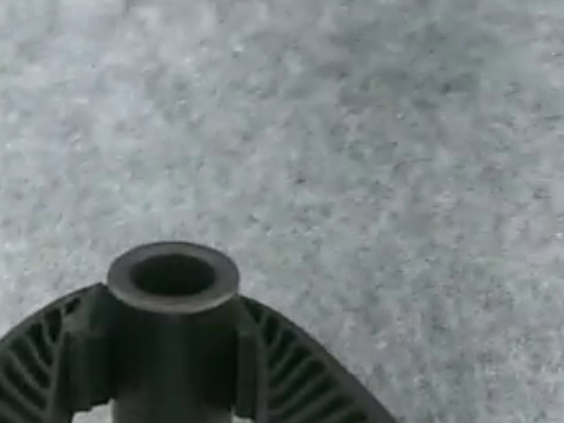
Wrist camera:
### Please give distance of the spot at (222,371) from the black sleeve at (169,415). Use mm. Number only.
11

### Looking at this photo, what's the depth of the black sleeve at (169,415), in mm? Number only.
124

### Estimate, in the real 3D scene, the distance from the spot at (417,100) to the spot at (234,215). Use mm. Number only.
70

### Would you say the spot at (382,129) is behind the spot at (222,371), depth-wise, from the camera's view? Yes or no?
Yes

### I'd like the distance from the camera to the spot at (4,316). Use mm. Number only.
253

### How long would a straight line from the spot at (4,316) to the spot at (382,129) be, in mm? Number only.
137

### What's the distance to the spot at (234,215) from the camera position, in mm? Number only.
259

